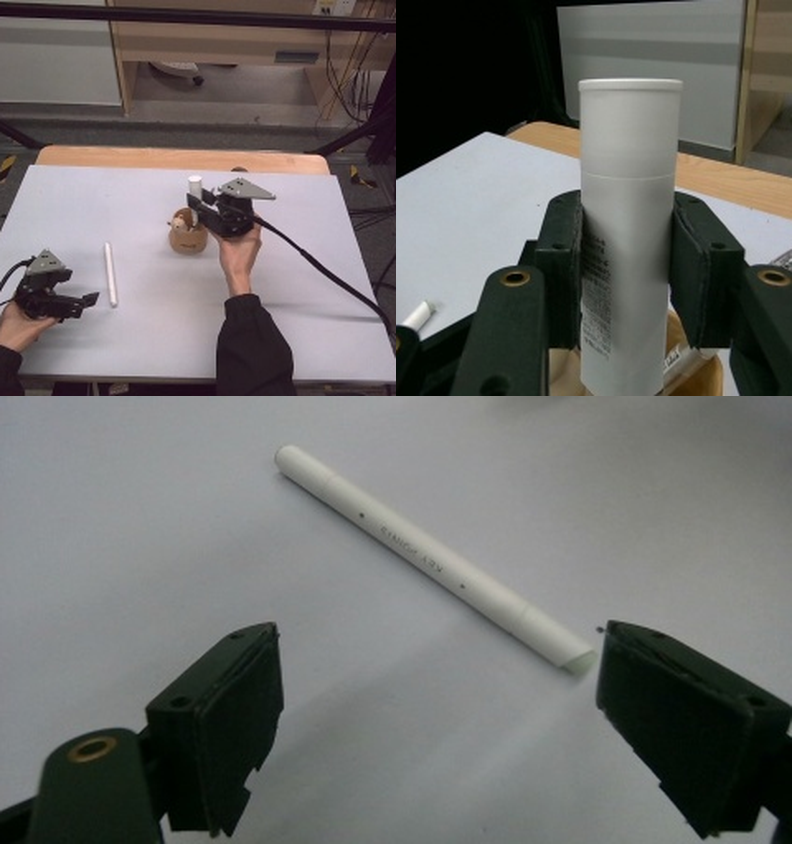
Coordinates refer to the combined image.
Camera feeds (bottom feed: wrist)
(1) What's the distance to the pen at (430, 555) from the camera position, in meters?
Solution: 0.148m.
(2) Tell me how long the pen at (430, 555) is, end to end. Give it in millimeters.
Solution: 145mm.
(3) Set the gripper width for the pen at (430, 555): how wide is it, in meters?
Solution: 0.012m.
